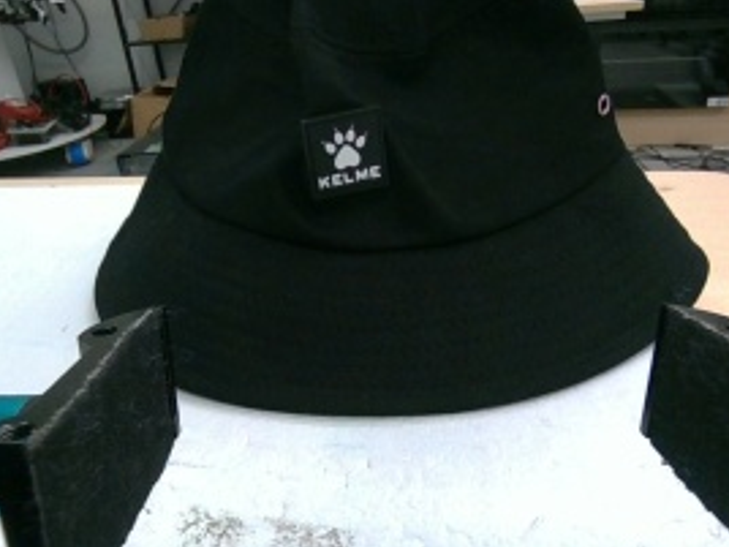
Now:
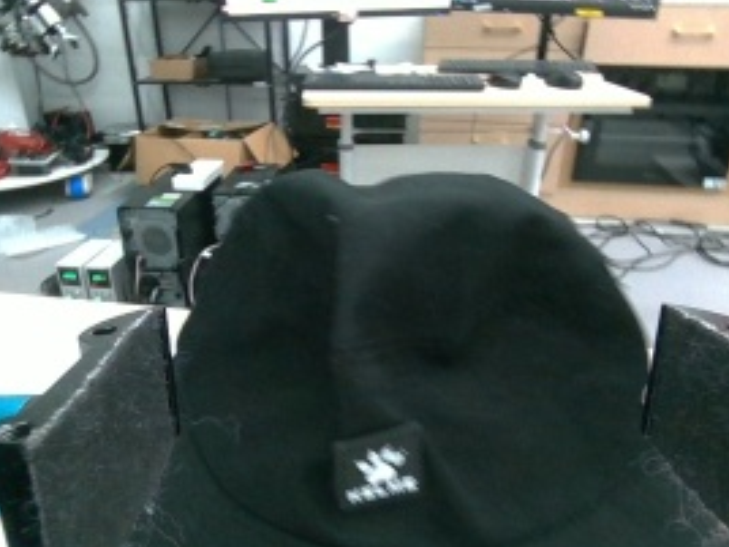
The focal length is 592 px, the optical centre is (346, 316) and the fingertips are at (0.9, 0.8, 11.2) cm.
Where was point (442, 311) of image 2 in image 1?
[397, 24]
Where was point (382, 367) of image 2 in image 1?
[341, 64]
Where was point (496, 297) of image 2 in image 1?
[450, 18]
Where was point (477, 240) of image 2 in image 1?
out of view
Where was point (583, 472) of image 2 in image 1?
[546, 173]
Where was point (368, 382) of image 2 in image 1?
[327, 62]
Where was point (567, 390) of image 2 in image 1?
[525, 99]
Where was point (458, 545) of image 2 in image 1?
[427, 238]
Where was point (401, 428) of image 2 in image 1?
[363, 111]
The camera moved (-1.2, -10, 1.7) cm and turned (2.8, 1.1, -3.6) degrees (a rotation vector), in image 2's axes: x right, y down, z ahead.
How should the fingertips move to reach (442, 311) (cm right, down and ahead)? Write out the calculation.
In image 1: (397, 24)
Lens distortion: small
Without the rotation = (397, 24) rotated by (-2.8, -1.1, 3.6) degrees = (401, 63)
Disparity in y = 63 - 311 = -248 px
Pixels from centre = 63 - 316 = -253 px
Depth = (focal length * move down - pixels from centre * move ahead) / disparity = (592 * (-10) - (-253) * 1.7) / (-248) = (-5920 - (-430.1)) / (-248) = -5489.9 / (-248) = 22.1 cm
Right of the camera = (x - centre x) * depth / focal length = (442 - 346) * 22.1 / 592 = 3.6 cm
Down from the camera = (y - centre y) * depth / focal length = (311 - 316) * 22.1 / 592 = -0.2 cm
Offset = (right, down, depth) - fingertips = (3.6, -0.2, 22.1) - (0.9, 0.8, 11.2) = (2.7, -1.0, 10.9) cm
Is that point where the fingertips would close? no
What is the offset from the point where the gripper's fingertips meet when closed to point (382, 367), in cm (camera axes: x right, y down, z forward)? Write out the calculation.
In image 1: (341, 64)
Lens distortion: small
Without the rotation = (341, 64) rotated by (-2.8, -1.1, 3.6) degrees = (344, 97)
Disparity in y = 97 - 367 = -270 px
Pixels from centre = 97 - 316 = -219 px
Depth = (focal length * move down - pixels from centre * move ahead) / disparity = (592 * (-10) - (-219) * 1.7) / (-270) = (-5920 - (-372.3)) / (-270) = -5547.7 / (-270) = 20.5 cm
Right of the camera = (x - centre x) * depth / focal length = (382 - 346) * 20.5 / 592 = 1.2 cm
Down from the camera = (y - centre y) * depth / focal length = (367 - 316) * 20.5 / 592 = 1.8 cm
Offset = (right, down, depth) - fingertips = (1.2, 1.8, 20.5) - (0.9, 0.8, 11.2) = (0.3, 1.0, 9.3) cm
Is that point where the fingertips would close? no
